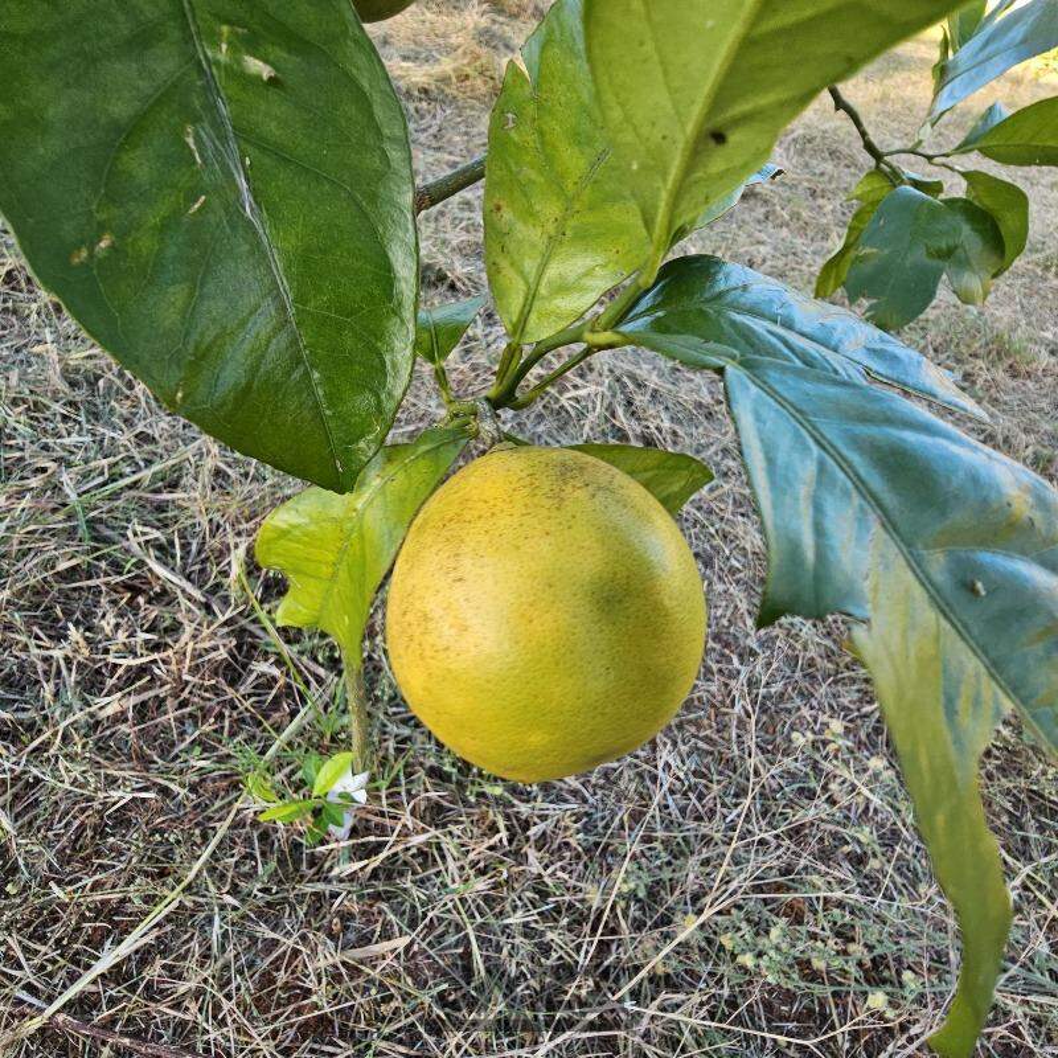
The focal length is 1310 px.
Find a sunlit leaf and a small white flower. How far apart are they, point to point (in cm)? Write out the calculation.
Sunlit leaf: pixel (352, 536), depth ≈ 40.3 cm
Small white flower: pixel (349, 791), depth ≈ 56.5 cm
Difference across the image ≈ 11.3 cm
Depth difference = 56.5 - 40.3 = 16.2 cm
Distance = sqrt(difference across the image^2 + depth difference^2) = sqrt(11.3^2 + 16.2^2) = 19.8 cm
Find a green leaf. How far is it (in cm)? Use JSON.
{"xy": [773, 328], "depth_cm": 34.2}
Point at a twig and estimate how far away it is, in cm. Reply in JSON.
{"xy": [860, 128], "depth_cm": 50.4}
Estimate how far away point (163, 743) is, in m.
0.623
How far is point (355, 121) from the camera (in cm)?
27.3
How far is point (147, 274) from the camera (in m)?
0.264
